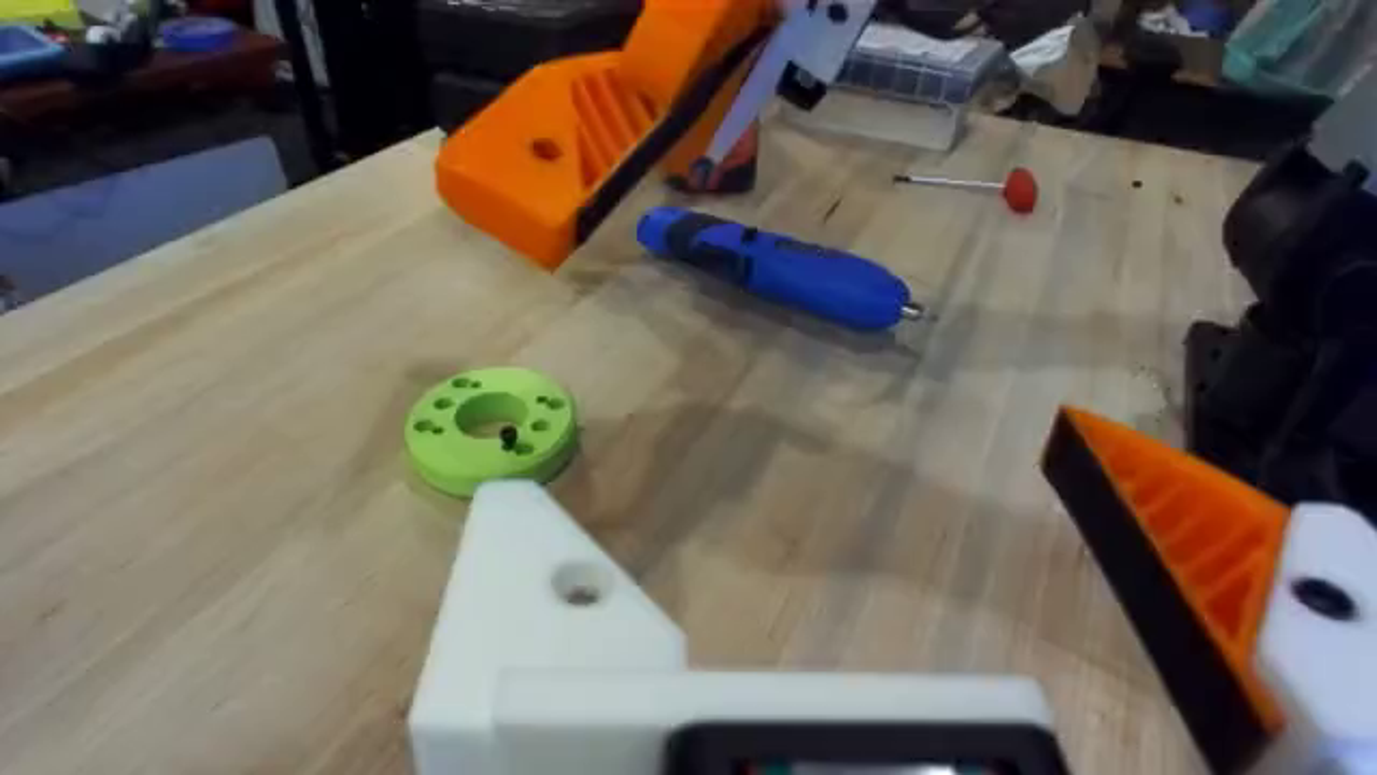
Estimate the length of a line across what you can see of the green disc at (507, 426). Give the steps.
Actual size ≈ 8.6 cm
Edge pixels: (406, 446), (573, 413)
Size in pixels = √((573 - 406)² + (446 - 413)²) = 170 px
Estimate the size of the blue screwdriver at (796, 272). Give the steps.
Actual size ≈ 21.5 cm
Edge pixels: (642, 221), (925, 315)
Size in pixels = √((925 - 642)² + (315 - 221)²) = 298 px
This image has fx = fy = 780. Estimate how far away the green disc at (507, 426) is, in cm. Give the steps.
Distance from the camera = focal length × actual size / size in pixels = 780 × 8.6 / 170 = 39.5 cm
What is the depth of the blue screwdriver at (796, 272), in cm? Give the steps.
Distance from the camera = focal length × actual size / size in pixels = 780 × 21.5 / 298 = 56.3 cm
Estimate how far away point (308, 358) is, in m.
0.484
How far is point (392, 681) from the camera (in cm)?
31.4
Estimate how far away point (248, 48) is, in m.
1.403
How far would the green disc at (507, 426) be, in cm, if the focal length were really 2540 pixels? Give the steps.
Distance from the camera = focal length × actual size / size in pixels = 2540 × 8.6 / 170 = 128.5 cm
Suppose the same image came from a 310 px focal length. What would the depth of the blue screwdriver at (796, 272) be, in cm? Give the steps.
Distance from the camera = focal length × actual size / size in pixels = 310 × 21.5 / 298 = 22.4 cm
